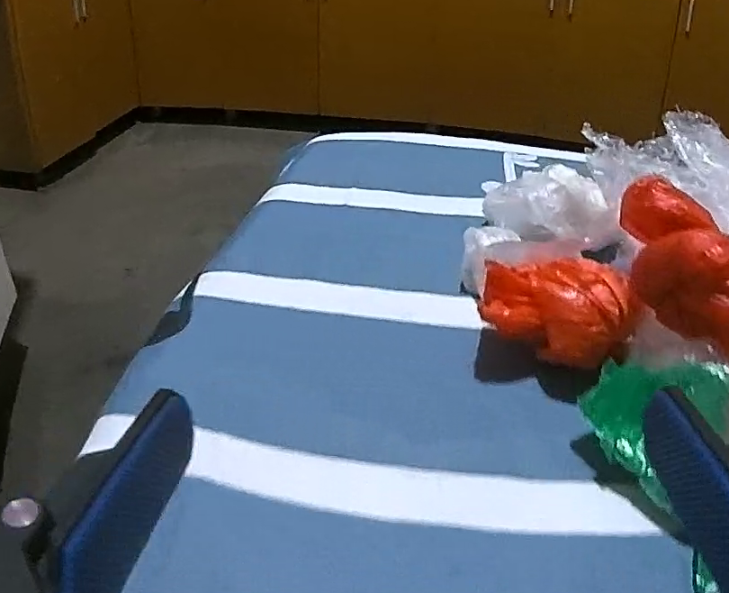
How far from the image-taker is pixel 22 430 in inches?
33.48

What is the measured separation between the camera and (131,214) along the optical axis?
1.437m

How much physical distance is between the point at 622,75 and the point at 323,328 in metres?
1.563

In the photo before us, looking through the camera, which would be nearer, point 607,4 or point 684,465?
point 684,465

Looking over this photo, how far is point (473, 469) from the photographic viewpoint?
0.238m

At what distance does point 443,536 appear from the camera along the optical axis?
21.1 cm

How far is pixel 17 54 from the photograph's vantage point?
127.2cm

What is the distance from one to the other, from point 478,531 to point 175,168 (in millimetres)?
1663

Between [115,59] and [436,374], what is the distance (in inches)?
74.52

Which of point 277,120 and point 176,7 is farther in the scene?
point 277,120

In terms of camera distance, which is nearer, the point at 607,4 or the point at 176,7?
the point at 607,4

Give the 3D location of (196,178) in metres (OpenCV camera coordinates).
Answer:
(-0.514, -0.345, 1.598)

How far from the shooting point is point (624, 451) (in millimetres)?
216

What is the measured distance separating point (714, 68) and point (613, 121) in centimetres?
38.6

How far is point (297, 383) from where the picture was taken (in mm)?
282

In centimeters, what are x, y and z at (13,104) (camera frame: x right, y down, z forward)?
(-108.7, -54.5, 136.4)

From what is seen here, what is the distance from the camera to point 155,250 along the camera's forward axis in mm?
1299

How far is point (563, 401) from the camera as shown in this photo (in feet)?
0.876

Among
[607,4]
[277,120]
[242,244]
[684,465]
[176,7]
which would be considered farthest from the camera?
[277,120]

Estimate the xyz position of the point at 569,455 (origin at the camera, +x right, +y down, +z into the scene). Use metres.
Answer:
(0.094, 0.076, 0.240)

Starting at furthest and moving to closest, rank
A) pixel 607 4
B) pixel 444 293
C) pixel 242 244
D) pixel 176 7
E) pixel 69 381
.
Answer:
pixel 176 7 > pixel 607 4 > pixel 69 381 > pixel 242 244 > pixel 444 293

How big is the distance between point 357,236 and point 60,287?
107.3 centimetres

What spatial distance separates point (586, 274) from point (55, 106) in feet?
5.734
